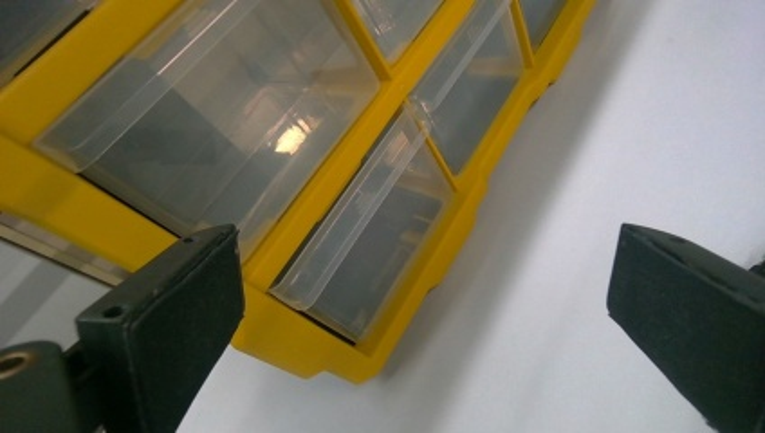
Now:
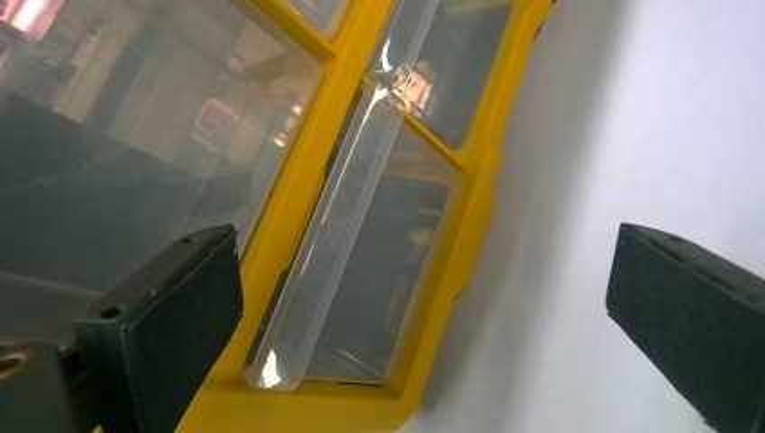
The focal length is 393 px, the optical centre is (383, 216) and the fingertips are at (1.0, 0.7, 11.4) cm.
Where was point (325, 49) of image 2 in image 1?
[385, 72]
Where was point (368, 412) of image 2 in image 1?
[345, 357]
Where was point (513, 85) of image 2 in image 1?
[506, 139]
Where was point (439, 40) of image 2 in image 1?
[455, 92]
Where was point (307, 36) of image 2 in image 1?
[376, 59]
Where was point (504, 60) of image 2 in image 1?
[503, 118]
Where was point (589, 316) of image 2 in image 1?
[533, 317]
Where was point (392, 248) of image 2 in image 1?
[385, 244]
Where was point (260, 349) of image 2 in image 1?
[289, 272]
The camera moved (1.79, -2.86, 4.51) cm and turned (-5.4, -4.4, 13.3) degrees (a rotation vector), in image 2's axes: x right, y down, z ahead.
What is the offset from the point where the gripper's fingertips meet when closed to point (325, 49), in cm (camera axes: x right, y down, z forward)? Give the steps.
Same point in image 1: (385, 72)
Lens distortion: small
Without the rotation = (385, 72) rotated by (5.4, 4.4, -13.3) degrees = (377, 29)
Parallax in x = 377 - 325 = 52 px
Pixels from centre = 377 - 383 = -6 px
Depth = (focal length × move right - pixels from centre × move ahead) / parallax = (393 × 1.79 - (-6) × 4.51) / 52 = (703.47 - (-27.06)) / 52 = 730.53 / 52 = 14.0 cm
Right of the camera = (x - centre x) × depth / focal length = (325 - 383) × 14.0 / 393 = -2.1 cm
Down from the camera = (y - centre y) × depth / focal length = (49 - 216) × 14.0 / 393 = -5.9 cm
Offset = (right, down, depth) - fingertips = (-2.1, -5.9, 14.0) - (1.0, 0.7, 11.4) = (-3.1, -6.6, 2.6) cm
Between the fingers? no
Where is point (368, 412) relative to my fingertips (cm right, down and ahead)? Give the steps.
Same point in image 1: (345, 357)
Lens distortion: small
Without the rotation = (345, 357) rotated by (5.4, 4.4, -13.3) degrees = (404, 318)
Parallax in y = 318 - 412 = -94 px
Pixels from centre = 318 - 216 = 102 px
Depth = (focal length × move down - pixels from centre × move ahead) / parallax = (393 × (-2.86) - 102 × 4.51) / (-94) = (-1123.98 - 460.02) / (-94) = -1584 / (-94) = 16.9 cm
Right of the camera = (x - centre x) × depth / focal length = (368 - 383) × 16.9 / 393 = -0.6 cm
Down from the camera = (y - centre y) × depth / focal length = (412 - 216) × 16.9 / 393 = 8.4 cm
Offset = (right, down, depth) - fingertips = (-0.6, 8.4, 16.9) - (1.0, 0.7, 11.4) = (-1.6, 7.7, 5.5) cm
Between the fingers? no
